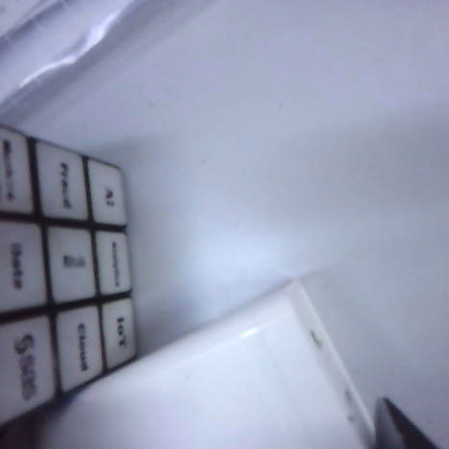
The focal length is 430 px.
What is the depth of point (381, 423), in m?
0.089
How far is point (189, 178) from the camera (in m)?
0.126
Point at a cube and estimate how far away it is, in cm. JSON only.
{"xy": [37, 267], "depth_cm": 9.2}
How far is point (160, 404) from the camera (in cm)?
8.4
